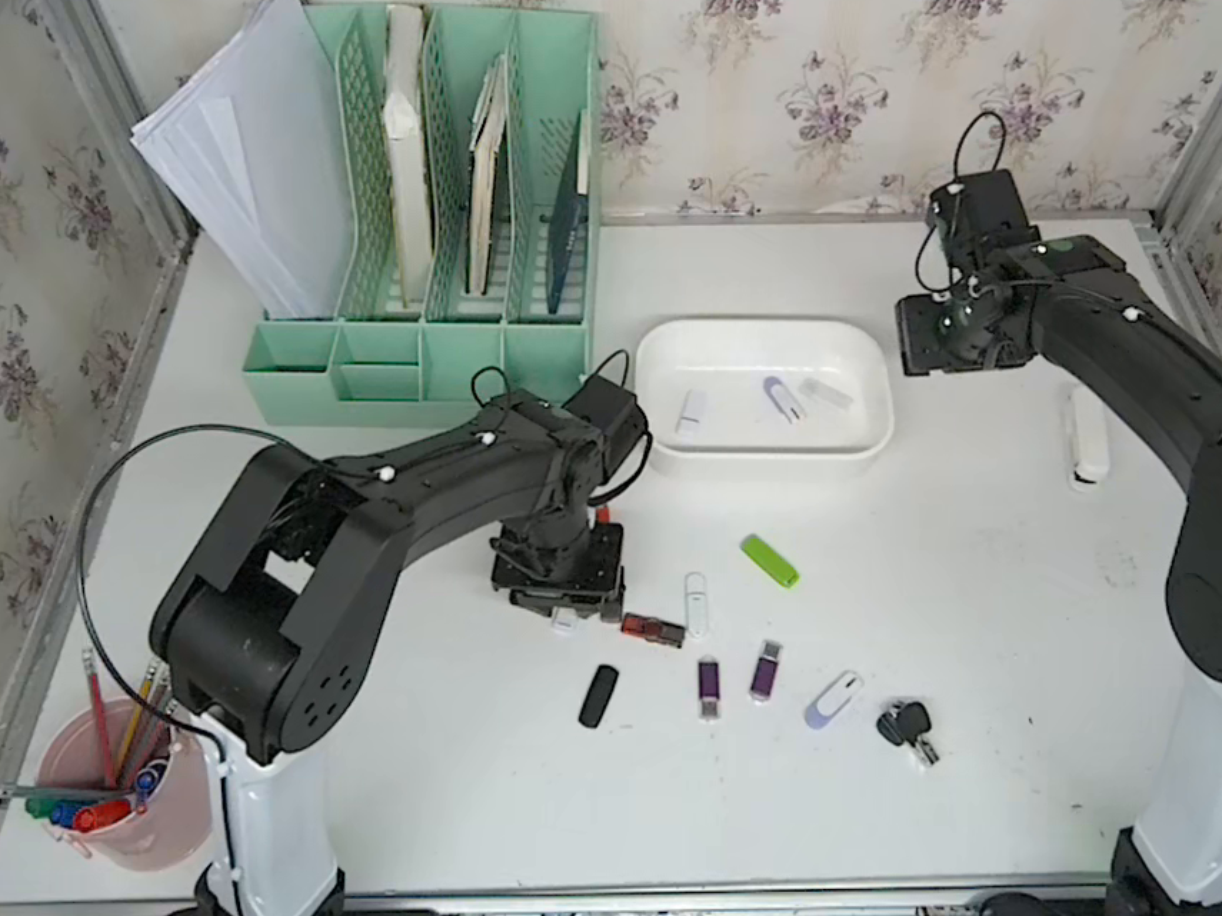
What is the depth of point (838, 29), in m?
1.096
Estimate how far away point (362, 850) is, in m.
0.856
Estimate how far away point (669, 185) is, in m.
1.250
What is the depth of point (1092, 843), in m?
0.815
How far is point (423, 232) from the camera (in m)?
1.048
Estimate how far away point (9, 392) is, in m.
0.951
